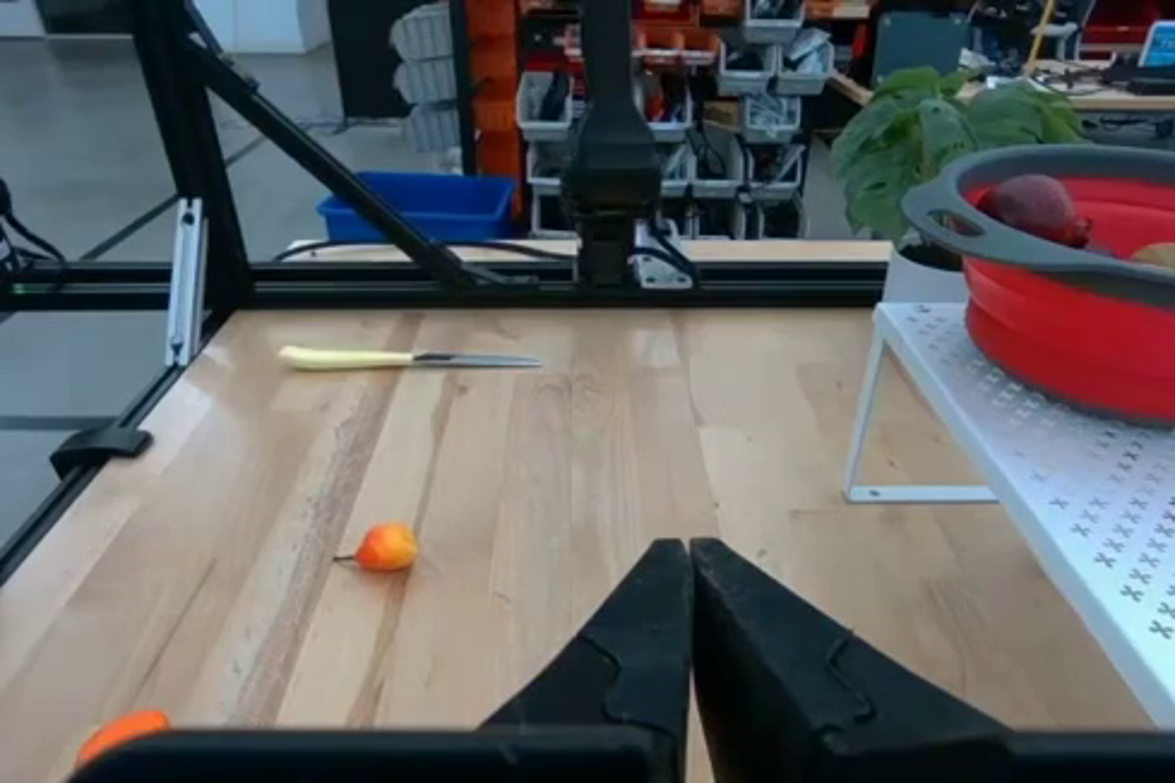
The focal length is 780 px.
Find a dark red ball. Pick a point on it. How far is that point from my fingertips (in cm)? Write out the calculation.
Where the fingertips would meet: pixel (680, 567), depth: about 10.9 cm
Dark red ball: pixel (1036, 207), depth: about 36.9 cm
Ahead = object depth - fingertip depth = 36.9 - 10.9 = 26.0 cm
Right of the fingertips: about 19.7 cm
Down from the fingertips: about -12.8 cm
Distance = sqrt(ahead^2 + right^2 + down^2) = sqrt(26.0^2 + 19.7^2 + (-12.8)^2) = 35.0 cm
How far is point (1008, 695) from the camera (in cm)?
38.7
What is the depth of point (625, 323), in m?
0.727
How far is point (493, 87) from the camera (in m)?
2.492
